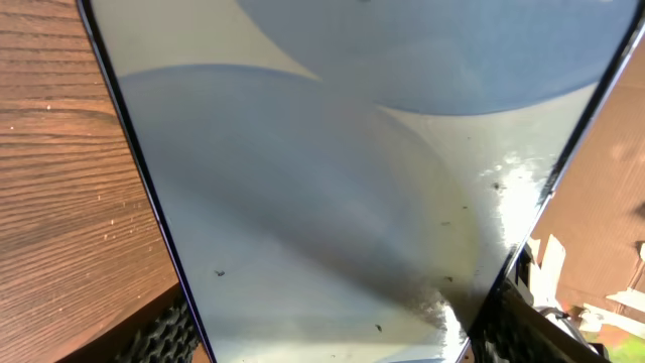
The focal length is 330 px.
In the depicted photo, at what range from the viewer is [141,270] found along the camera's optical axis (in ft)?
0.872

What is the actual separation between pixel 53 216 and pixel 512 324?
0.235 m

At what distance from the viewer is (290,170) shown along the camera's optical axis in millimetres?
66

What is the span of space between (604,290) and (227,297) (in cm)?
129.4

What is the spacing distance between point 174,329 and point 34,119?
0.558 feet

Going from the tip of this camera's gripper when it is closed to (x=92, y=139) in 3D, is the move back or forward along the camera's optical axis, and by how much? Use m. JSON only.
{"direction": "forward", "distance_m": 0.104}

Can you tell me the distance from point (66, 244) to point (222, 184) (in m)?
0.200

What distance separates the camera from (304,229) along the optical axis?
0.243ft

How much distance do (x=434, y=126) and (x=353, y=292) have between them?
4.7cm

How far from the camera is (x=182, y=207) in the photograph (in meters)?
0.068

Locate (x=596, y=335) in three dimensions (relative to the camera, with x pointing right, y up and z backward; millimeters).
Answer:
(858, -480, -1021)

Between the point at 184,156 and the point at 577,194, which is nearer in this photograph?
the point at 184,156

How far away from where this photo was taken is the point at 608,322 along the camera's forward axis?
1008 mm

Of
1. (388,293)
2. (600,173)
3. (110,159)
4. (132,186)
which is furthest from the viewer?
(600,173)

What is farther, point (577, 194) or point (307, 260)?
point (577, 194)

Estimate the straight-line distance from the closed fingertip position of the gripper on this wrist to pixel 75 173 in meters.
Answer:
0.185

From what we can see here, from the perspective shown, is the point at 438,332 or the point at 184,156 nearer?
the point at 184,156

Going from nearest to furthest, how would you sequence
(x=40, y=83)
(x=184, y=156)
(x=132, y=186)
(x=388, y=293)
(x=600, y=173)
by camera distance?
(x=184, y=156) → (x=388, y=293) → (x=40, y=83) → (x=132, y=186) → (x=600, y=173)

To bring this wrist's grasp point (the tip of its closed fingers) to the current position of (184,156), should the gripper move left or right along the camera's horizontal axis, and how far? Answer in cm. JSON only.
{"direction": "left", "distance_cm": 2.6}

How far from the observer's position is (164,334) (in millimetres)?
64

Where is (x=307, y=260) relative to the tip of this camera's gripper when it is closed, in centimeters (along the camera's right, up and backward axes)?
(-0.3, 1.5, 1.6)

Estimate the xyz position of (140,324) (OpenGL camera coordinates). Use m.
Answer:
(-0.036, -0.028, -0.064)

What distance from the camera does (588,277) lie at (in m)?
0.979

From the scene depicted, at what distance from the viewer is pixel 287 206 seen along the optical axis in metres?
0.071

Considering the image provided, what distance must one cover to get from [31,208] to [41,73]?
2.91 inches

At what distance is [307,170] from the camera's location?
0.216ft

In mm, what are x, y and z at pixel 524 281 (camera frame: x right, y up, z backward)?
(188, -93, -303)
